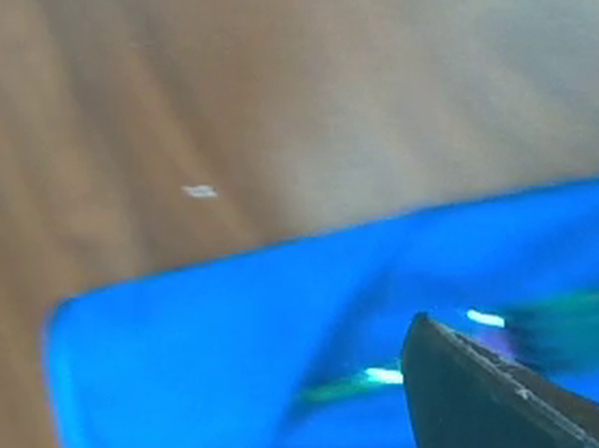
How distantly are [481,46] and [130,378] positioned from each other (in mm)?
187

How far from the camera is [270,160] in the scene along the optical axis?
13.58 inches

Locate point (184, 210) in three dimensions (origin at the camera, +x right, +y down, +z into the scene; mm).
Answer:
(-50, -6, 363)

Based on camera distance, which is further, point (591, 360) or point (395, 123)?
point (395, 123)

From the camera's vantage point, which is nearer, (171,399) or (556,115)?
(556,115)

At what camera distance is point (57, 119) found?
39.5cm

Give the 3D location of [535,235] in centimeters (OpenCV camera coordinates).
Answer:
(7.4, 0.4, 28.3)

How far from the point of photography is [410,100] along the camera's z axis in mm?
319

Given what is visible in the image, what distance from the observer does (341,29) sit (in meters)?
0.331

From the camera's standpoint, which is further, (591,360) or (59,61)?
(59,61)

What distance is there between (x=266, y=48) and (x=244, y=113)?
2.7 cm

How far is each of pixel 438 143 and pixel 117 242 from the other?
15.2cm

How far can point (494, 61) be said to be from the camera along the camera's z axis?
306 mm

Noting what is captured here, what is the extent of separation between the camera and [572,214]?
276 millimetres

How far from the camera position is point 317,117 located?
33.5 cm

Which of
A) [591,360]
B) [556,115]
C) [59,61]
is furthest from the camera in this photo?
[59,61]

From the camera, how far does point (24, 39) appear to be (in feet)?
1.328

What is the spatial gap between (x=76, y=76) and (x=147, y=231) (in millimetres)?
84

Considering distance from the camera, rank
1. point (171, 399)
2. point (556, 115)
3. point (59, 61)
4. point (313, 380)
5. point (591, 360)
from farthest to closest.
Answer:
point (59, 61)
point (171, 399)
point (313, 380)
point (556, 115)
point (591, 360)

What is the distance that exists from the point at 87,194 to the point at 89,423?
105 mm

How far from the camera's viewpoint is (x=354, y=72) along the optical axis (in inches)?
12.95

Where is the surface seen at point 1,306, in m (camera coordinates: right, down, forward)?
(-0.151, 0.042, 0.413)
